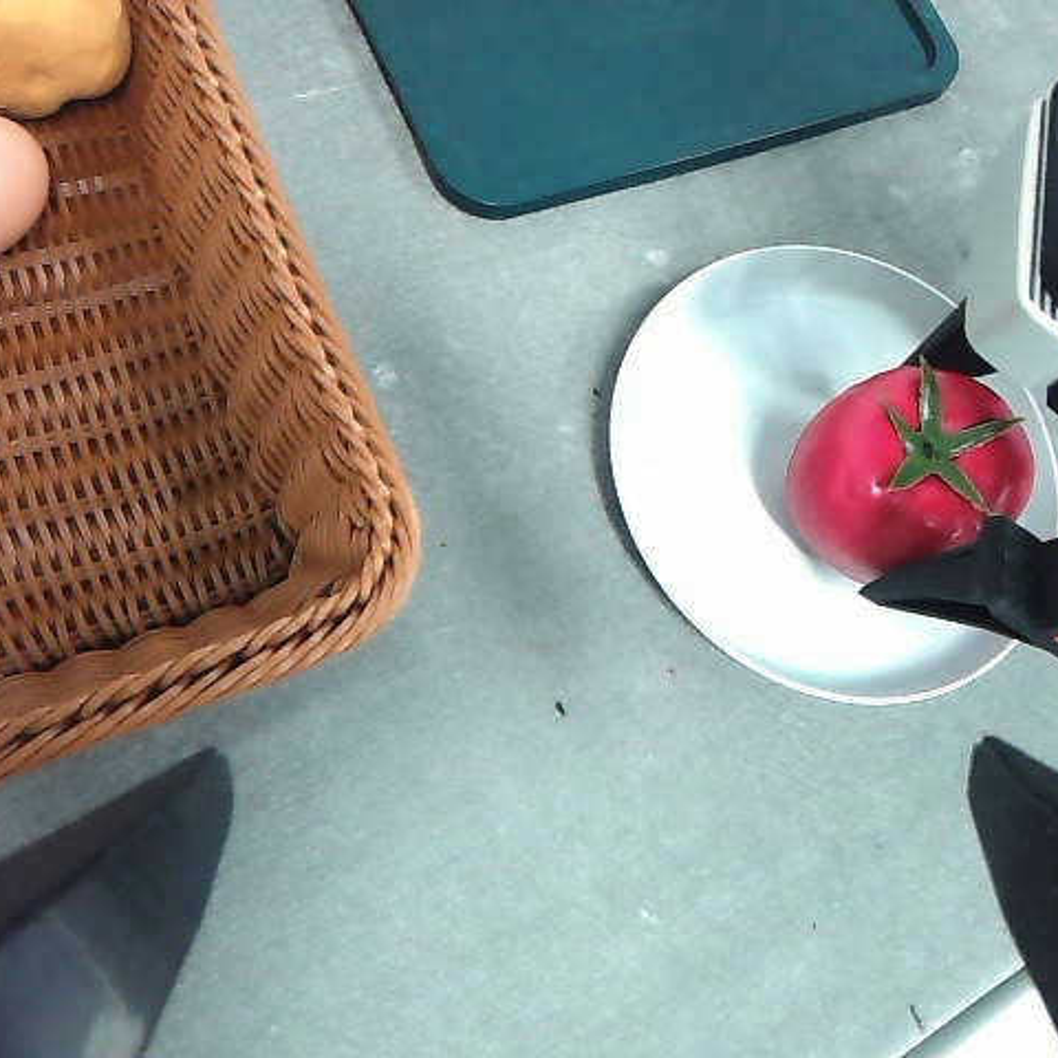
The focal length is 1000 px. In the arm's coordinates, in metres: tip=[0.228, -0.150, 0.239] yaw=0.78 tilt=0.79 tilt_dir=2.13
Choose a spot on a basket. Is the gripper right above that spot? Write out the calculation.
Basket: at (150, 512)
Spot straight below the gripper: (462, 893)
Offset right in the image ≈ -0.108 m
Offset up in the image ≈ 0.115 m
Image right, in the arm's axes = (cos(yaw), sin(yaw)) = (cos(0.78), sin(0.78)) = (0.711, 0.703)
Image up, in the arm's axes = (-sin(yaw), cos(yaw)) = (-0.703, 0.711)
Move = offset right × image right + offset up × image up = -0.108 × (0.711, 0.703) + 0.115 × (-0.703, 0.711) = (-0.158, 0.006) m
New position = tip + move = (0.228, -0.150) + (-0.158, 0.006) = (0.070, -0.144) m
Length of the move = √((-0.158)² + 0.006²) = 0.158 m
Lined up (within 0.02 m)? 0.158 ≥ 0.02, so no
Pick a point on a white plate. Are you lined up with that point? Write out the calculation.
White plate: at (768, 331)
Spot straight below the gripper: (462, 893)
Offset right in the image ≈ 0.111 m
Offset up in the image ≈ 0.215 m
Image right, in the arm's axes = (cos(yaw), sin(yaw)) = (cos(0.78), sin(0.78)) = (0.711, 0.703)
Image up, in the arm's axes = (-sin(yaw), cos(yaw)) = (-0.703, 0.711)
Move = offset right × image right + offset up × image up = 0.111 × (0.711, 0.703) + 0.215 × (-0.703, 0.711) = (-0.072, 0.231) m
New position = tip + move = (0.228, -0.150) + (-0.072, 0.231) = (0.156, 0.081) m
Length of the move = √((-0.072)² + 0.231²) = 0.242 m
Lined up (within 0.02 m)? 0.242 ≥ 0.02, so no
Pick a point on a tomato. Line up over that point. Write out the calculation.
Tomato: at (920, 452)
Spot straight below the gripper: (462, 893)
Offset right in the image ≈ 0.138 m
Offset up in the image ≈ 0.134 m
Image right, in the arm's axes = (cos(yaw), sin(yaw)) = (cos(0.78), sin(0.78)) = (0.711, 0.703)
Image up, in the arm's axes = (-sin(yaw), cos(yaw)) = (-0.703, 0.711)
Move = offset right × image right + offset up × image up = 0.138 × (0.711, 0.703) + 0.134 × (-0.703, 0.711) = (0.004, 0.192) m
New position = tip + move = (0.228, -0.150) + (0.004, 0.192) = (0.232, 0.042) m
Length of the move = √(0.004² + 0.192²) = 0.192 m
Lined up to begin with (within 0.02 m)? 0.192 ≥ 0.02, so no
